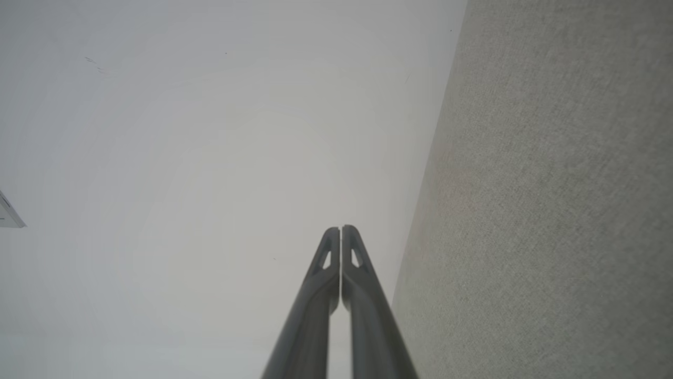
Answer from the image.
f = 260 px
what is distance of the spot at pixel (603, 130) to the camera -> About 5.0in.
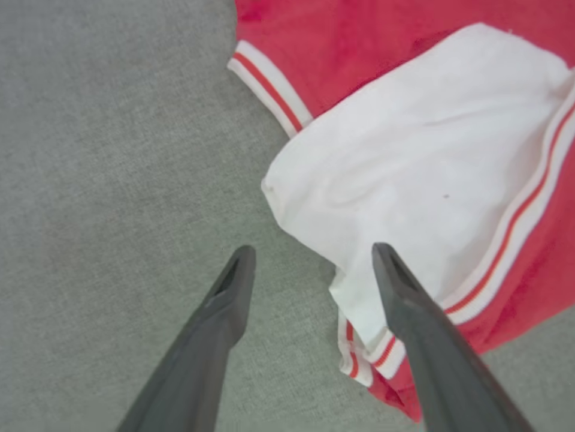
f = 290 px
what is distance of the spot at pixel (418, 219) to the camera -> About 5.5in.
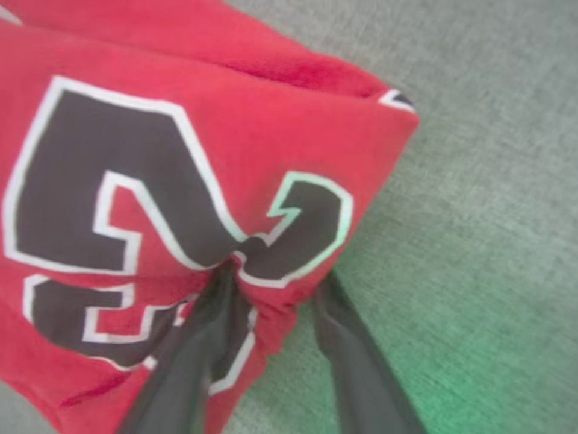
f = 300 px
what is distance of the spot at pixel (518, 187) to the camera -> About 3.1in.
